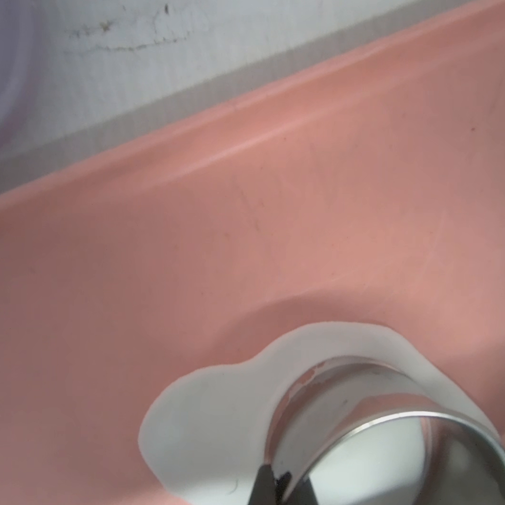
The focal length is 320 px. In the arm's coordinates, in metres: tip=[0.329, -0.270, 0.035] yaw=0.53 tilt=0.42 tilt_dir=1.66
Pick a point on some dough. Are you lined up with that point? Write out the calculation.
Dough: pixel (208, 419)
Spot straight below the gripper: (249, 430)
Error right in the image ≈ -0.014 m
Error up in the image ≈ 0.006 m
Image right, in the arm's axes = (cos(yaw), sin(yaw)) = (cos(0.53), sin(0.53)) = (0.863, 0.506)
Image up, in the arm's axes = (-sin(yaw), cos(yaw)) = (-0.506, 0.863)
Move = error right × image right + error up × image up = -0.014 × (0.863, 0.506) + 0.006 × (-0.506, 0.863) = (-0.015, -0.002) m
Target = tip + move = (0.329, -0.270) + (-0.015, -0.002) = (0.314, -0.272) m
Distance to move = √((-0.015)² + (-0.002)²) = 0.015 m
Lined up (within 0.02 m)? 0.015 < 0.02, so yes
